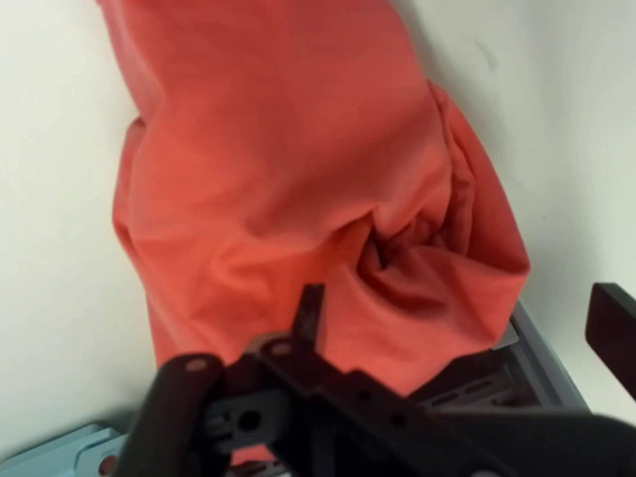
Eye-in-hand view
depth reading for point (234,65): 18cm
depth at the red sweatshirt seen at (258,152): 19cm
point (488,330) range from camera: 20cm
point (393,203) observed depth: 19cm
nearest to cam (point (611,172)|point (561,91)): Point (561,91)
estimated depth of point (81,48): 21cm
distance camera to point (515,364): 27cm
